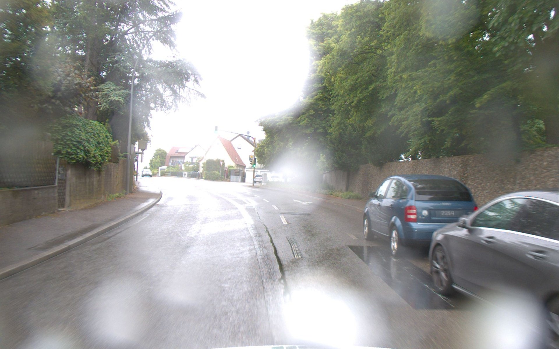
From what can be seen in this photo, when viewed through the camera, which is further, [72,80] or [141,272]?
[72,80]

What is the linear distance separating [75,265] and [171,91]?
76.6ft

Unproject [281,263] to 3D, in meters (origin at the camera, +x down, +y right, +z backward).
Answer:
(1.51, -0.04, -8.12)

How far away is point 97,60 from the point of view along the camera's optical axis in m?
29.2

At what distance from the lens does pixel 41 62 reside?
399 inches

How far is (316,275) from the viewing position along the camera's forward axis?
7063mm

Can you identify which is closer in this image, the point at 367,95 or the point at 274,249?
the point at 274,249

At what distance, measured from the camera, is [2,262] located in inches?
293

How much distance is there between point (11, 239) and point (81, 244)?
1.30 metres

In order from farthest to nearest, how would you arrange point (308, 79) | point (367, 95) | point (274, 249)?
point (308, 79), point (367, 95), point (274, 249)

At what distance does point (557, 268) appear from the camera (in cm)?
380

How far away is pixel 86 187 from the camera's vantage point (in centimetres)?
1736

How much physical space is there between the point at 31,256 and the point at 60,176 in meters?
7.53

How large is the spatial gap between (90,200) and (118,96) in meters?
9.94

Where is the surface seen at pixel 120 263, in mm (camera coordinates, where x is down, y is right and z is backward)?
(1504, -2808, -8072)

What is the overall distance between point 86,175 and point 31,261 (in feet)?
33.6

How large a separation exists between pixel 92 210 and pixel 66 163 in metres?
1.93

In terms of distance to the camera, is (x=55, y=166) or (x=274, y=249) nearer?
(x=274, y=249)

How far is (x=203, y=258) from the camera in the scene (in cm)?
840

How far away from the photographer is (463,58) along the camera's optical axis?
1291 centimetres

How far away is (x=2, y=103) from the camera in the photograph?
9.85 metres

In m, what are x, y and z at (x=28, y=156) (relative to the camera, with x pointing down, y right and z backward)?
(-0.40, -6.85, -12.63)

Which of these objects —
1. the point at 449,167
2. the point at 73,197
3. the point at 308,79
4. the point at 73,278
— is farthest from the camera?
the point at 308,79
